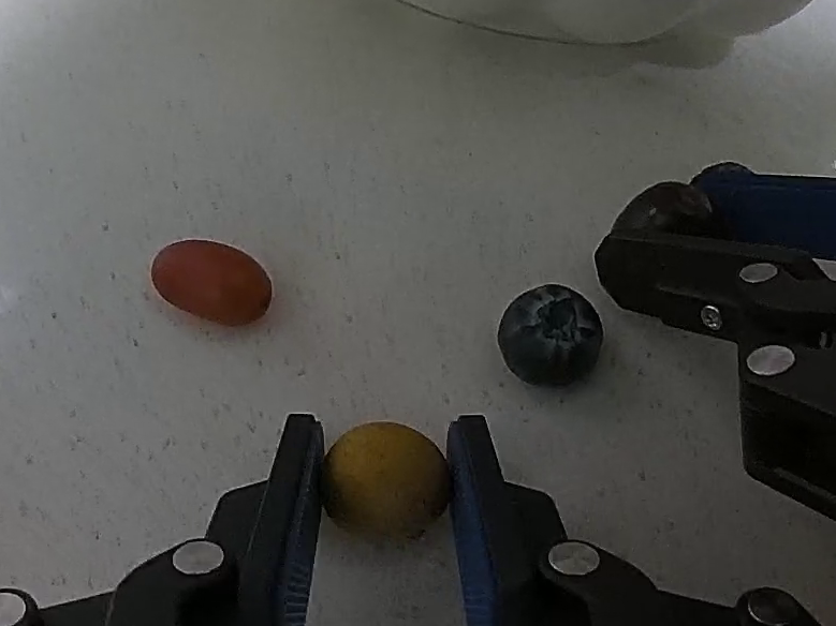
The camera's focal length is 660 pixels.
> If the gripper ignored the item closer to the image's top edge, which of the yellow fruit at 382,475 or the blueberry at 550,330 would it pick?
the yellow fruit
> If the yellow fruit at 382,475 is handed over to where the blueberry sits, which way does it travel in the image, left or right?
right
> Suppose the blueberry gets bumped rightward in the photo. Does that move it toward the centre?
no
